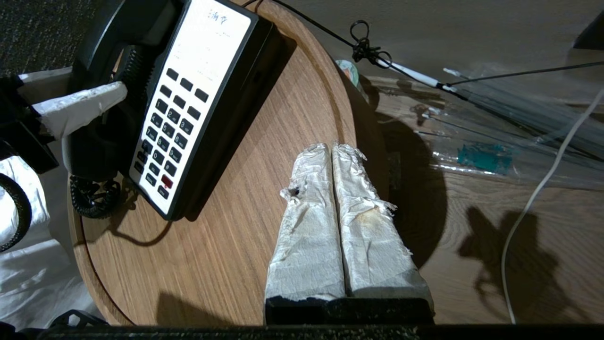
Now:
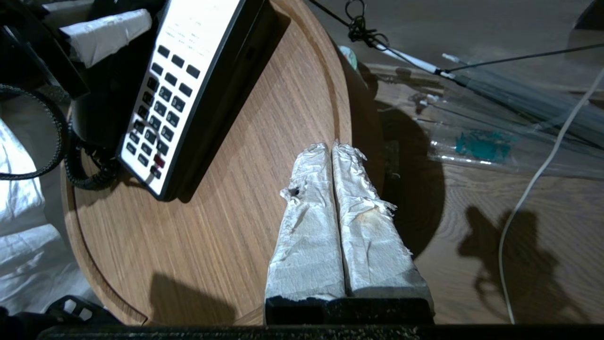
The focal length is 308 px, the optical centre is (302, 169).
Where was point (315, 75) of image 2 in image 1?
[321, 102]
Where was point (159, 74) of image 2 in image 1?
[168, 97]
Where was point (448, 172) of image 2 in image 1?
[450, 183]
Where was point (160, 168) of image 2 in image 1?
[168, 188]
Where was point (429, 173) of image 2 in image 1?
[431, 184]
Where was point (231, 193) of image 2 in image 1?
[237, 216]
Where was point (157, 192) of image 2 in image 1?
[165, 212]
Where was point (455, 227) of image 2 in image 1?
[457, 239]
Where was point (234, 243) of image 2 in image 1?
[241, 265]
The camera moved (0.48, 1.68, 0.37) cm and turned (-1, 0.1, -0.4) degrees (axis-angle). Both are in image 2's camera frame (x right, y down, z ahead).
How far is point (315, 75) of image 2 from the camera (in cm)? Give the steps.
In image 1: (321, 102)
Lens distortion: small
Corrected for the turn = (321, 102) rotated by (1, -0.1, 0.4) degrees = (321, 96)
Parallax in y = 96 - 75 = 21 px
Pixels from centre = 96 - 169 = -73 px
Depth = (focal length × move down - pixels from centre × move ahead) / parallax = (308 × 1.68 - (-73) × 0.37) / 21 = (517.44 - (-27.01)) / 21 = 544.45 / 21 = 25.9 cm
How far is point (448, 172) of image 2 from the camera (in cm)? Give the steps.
In image 1: (450, 183)
Lens distortion: small
Corrected for the turn = (450, 183) rotated by (1, -0.1, 0.4) degrees = (449, 179)
Parallax in y = 179 - 172 = 7 px, too small to triangulate
Depth ≈ 73.9 cm
